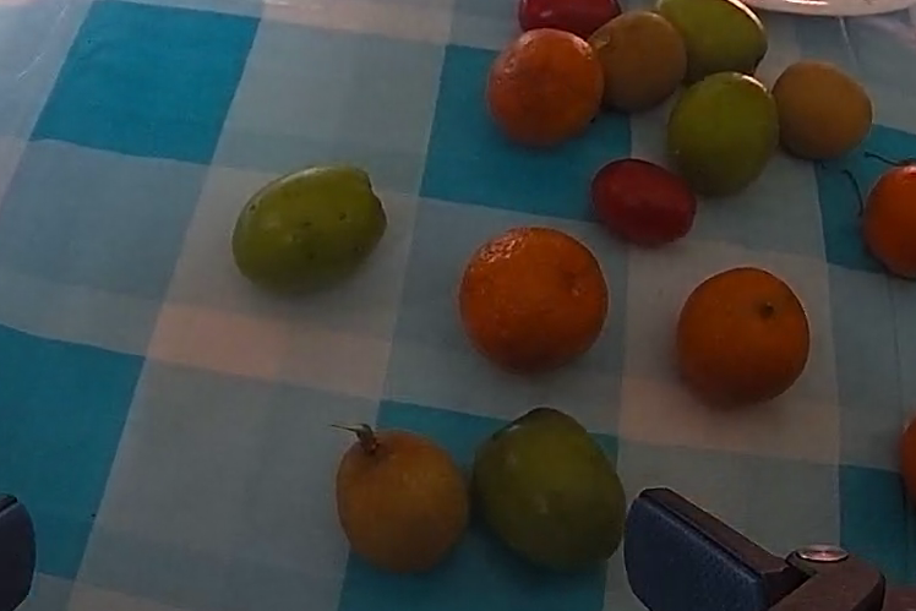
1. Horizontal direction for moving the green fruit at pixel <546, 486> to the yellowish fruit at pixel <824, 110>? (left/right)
Right
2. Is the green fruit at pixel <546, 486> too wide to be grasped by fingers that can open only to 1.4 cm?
Yes
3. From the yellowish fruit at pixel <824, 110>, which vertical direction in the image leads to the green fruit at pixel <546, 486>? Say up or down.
Down
